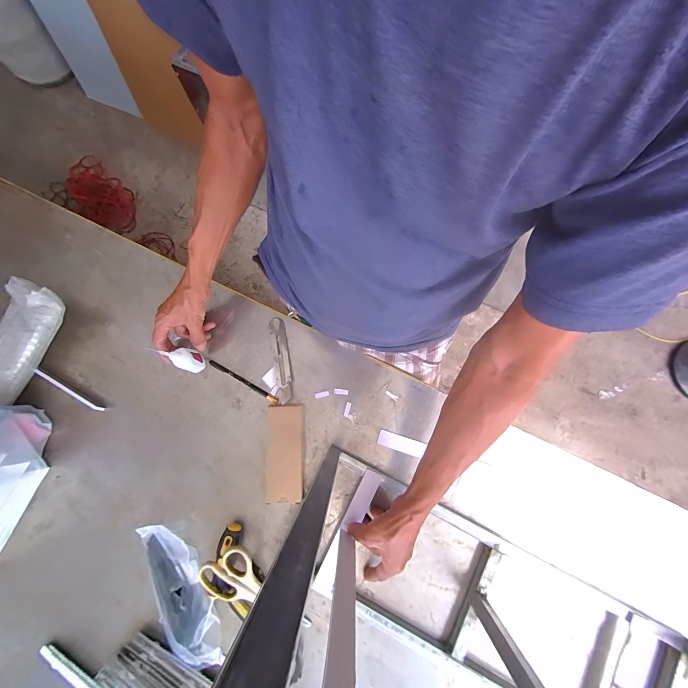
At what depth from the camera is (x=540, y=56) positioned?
0.458 ft

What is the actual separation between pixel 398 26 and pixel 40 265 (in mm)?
791

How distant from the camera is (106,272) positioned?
611mm

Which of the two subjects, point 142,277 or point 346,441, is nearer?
point 346,441

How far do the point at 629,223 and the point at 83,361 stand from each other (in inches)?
30.04

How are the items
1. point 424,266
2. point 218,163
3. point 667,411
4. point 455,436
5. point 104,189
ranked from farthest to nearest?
1. point 104,189
2. point 667,411
3. point 218,163
4. point 455,436
5. point 424,266

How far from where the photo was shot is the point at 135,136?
59.24 inches

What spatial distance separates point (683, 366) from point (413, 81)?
73.14 inches

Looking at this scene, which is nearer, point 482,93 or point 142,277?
point 482,93

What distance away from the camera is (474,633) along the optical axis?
0.458 m

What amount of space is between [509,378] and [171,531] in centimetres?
53.6

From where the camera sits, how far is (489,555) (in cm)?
48.8

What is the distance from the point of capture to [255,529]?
0.517 meters

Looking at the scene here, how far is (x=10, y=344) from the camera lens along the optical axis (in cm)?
50.6

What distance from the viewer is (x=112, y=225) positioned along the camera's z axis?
143.4 centimetres

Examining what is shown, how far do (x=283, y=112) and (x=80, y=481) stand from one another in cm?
65.6

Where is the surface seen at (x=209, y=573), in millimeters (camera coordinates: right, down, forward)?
(-212, 362, 482)

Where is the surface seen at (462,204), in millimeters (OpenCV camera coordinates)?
(84, -99, 218)

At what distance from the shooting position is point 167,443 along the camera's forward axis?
1.770ft

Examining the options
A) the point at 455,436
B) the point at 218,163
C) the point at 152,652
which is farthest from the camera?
the point at 152,652

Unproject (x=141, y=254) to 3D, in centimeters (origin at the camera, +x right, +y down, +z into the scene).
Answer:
(-40.8, -18.0, 61.6)

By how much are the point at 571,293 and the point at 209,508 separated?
58.1 centimetres

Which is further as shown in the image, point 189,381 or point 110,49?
point 110,49
